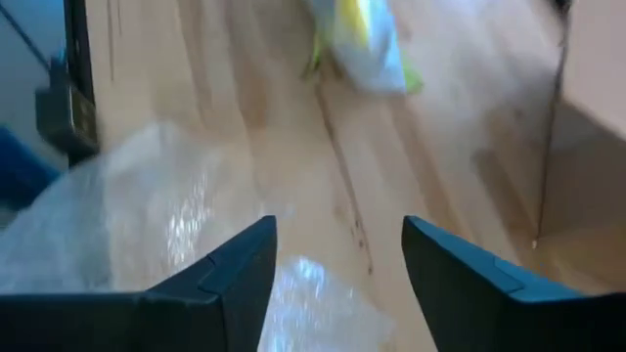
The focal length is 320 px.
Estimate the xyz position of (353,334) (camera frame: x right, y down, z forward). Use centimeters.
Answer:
(3.8, 14.4, 28.5)

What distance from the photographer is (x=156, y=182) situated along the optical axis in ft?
0.958

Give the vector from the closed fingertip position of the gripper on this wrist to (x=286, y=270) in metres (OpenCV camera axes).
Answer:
(-0.035, 0.069, 0.184)

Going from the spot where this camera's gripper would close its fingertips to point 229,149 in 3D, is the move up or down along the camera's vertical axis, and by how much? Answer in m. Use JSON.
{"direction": "up", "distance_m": 0.047}

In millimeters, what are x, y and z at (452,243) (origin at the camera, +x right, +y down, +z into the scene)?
(36, 17, 80)

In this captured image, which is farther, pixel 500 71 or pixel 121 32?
pixel 500 71

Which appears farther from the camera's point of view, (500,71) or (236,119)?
(500,71)

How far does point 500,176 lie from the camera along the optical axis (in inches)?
15.39

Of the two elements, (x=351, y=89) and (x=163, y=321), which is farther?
(x=351, y=89)

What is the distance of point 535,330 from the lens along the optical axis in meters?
0.051

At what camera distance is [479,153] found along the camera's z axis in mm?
397

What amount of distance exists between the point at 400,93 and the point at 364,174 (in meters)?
0.128

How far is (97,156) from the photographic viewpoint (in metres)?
0.289

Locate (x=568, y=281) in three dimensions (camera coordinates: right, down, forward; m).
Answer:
(0.297, 0.121, 0.361)

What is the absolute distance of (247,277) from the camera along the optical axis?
0.070m

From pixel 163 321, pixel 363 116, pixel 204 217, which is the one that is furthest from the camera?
pixel 363 116

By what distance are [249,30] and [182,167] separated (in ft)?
0.635

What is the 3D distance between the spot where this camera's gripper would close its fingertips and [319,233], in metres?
0.211

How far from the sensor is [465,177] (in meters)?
0.379

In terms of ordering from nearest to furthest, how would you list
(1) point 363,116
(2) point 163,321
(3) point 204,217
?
(2) point 163,321
(3) point 204,217
(1) point 363,116

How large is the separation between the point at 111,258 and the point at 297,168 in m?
0.184

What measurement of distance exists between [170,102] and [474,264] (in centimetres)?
33.4

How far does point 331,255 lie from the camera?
0.311 m

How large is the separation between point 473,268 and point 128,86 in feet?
1.184

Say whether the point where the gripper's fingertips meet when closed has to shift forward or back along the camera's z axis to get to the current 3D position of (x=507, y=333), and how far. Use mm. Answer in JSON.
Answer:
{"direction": "back", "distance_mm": 52}

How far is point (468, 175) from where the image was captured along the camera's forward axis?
38.1 centimetres

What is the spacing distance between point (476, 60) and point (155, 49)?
1.406 ft
